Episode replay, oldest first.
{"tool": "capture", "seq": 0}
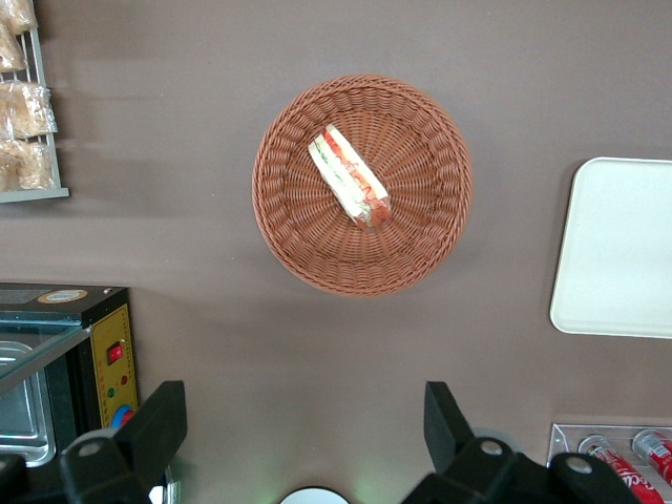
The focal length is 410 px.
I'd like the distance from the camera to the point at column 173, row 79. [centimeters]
Roughly 57.4 centimetres from the viewpoint.
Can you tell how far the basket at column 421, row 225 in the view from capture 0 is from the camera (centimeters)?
59.5 centimetres from the camera.
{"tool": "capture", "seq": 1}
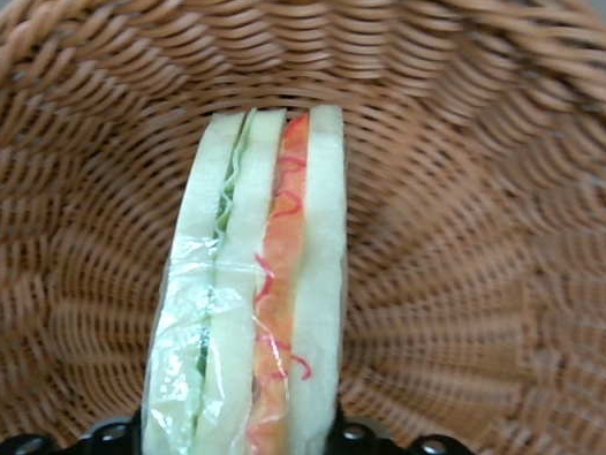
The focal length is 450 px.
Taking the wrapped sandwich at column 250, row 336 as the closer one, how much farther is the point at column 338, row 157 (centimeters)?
About 3.2 centimetres further away.
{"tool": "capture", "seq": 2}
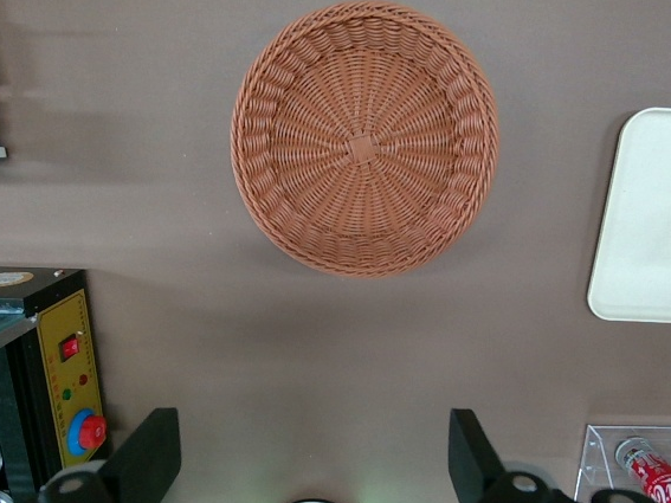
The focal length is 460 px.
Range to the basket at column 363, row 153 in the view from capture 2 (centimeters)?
Looks like 55.3 centimetres.
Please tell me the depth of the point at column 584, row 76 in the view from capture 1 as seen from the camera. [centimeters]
Roughly 12.9 centimetres from the viewpoint.
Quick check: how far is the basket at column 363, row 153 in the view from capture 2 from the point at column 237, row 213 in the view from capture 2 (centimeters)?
Estimated: 17.6 centimetres.
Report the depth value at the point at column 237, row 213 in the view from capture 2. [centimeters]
58.8 centimetres from the camera.
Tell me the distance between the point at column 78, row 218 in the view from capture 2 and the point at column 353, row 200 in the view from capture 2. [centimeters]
Just about 35.3 centimetres.
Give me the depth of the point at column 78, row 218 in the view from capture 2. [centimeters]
The point at column 78, row 218 in the view from capture 2 sits about 60.0 centimetres away.
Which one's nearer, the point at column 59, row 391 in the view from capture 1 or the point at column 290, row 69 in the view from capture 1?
The point at column 290, row 69 in the view from capture 1 sits closer.
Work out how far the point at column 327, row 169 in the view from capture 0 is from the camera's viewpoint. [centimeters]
Maybe 54.9 centimetres.
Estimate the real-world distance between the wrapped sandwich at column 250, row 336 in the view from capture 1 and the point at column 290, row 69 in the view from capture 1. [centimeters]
I get 10.9 centimetres.
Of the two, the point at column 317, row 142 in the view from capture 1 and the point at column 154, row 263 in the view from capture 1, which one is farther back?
I think the point at column 154, row 263 in the view from capture 1.
